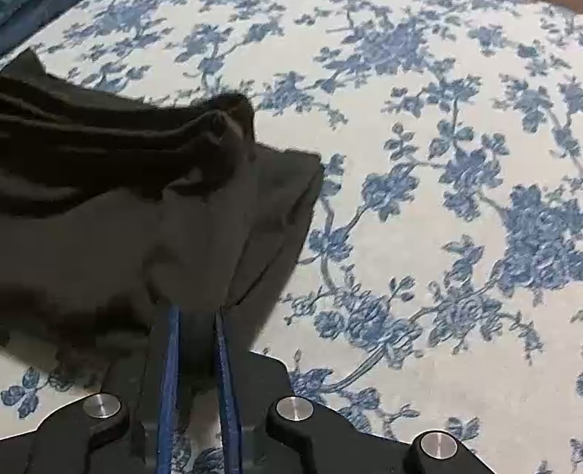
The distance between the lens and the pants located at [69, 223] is 17.5 cm.
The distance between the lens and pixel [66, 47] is 32.3 cm.
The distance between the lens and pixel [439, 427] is 14.3 cm.
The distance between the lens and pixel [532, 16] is 34.1 cm.
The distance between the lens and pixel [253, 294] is 16.9 cm.
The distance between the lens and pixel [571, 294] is 17.3 cm.
